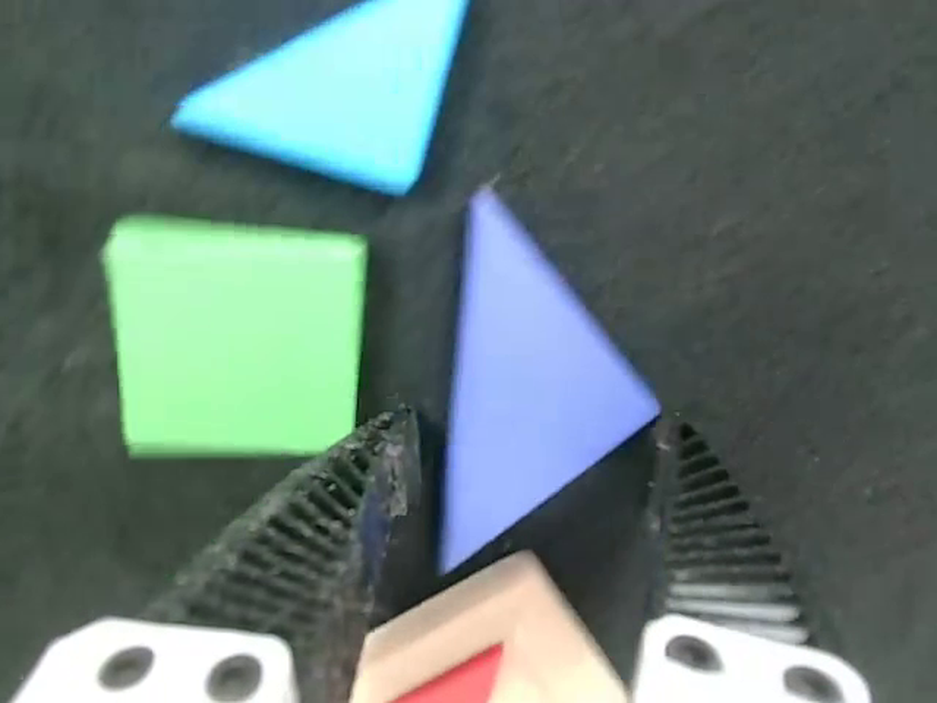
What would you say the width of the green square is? 3.8 centimetres
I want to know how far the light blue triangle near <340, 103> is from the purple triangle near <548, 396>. 6.1 centimetres
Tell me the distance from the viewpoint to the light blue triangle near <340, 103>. 9.9 centimetres
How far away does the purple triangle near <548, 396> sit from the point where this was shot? 12.1 centimetres
